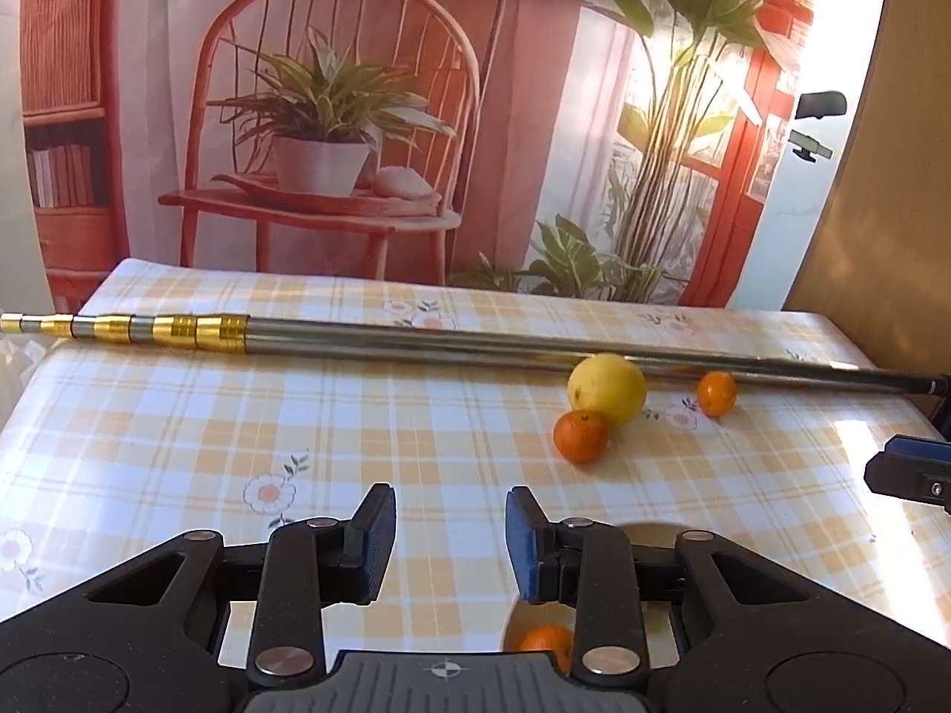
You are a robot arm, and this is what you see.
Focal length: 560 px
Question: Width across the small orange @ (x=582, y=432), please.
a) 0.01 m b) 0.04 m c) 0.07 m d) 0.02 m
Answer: b

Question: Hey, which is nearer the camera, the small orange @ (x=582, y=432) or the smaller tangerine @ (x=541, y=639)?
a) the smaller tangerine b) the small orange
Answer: a

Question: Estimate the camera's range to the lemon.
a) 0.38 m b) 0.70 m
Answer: a

